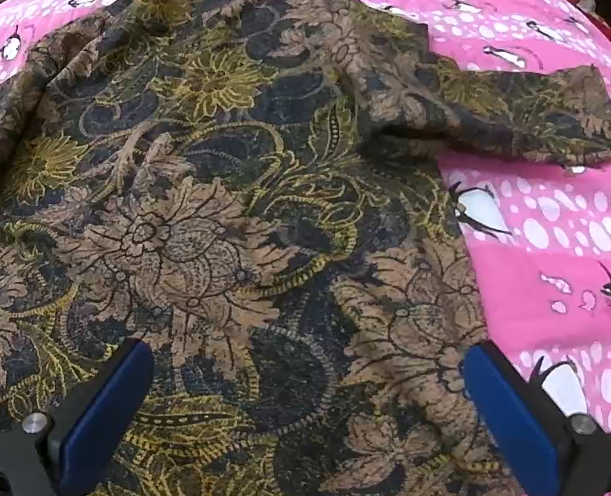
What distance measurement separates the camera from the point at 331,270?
0.196 m

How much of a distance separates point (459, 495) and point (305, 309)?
4.65 inches

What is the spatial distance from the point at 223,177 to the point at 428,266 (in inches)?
5.41

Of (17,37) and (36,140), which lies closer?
(36,140)

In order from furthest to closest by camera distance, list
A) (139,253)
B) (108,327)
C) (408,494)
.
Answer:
(139,253) > (108,327) > (408,494)

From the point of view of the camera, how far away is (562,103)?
0.891ft

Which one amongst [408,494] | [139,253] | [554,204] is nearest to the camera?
[408,494]

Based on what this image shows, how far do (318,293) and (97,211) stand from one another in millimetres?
151

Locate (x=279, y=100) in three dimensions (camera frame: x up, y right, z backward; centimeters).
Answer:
(11.0, -2.0, -26.7)

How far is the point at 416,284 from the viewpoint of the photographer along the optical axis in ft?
0.619

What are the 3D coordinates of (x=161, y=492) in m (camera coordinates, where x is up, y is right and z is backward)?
(-0.106, -0.062, -0.130)

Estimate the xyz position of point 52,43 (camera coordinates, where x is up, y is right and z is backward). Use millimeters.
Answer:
(215, -271, -292)

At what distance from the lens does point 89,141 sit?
0.837 ft

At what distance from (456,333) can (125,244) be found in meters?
0.188

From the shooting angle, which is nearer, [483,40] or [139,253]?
[139,253]

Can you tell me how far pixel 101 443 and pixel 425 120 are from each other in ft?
0.728

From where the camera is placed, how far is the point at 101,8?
309 mm

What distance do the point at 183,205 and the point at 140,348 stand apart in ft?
0.459

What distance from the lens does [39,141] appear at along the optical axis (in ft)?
0.854

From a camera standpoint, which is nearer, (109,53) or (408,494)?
(408,494)

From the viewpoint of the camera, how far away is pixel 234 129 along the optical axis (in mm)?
256

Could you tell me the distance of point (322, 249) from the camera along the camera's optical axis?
21.1cm

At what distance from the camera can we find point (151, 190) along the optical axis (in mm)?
228
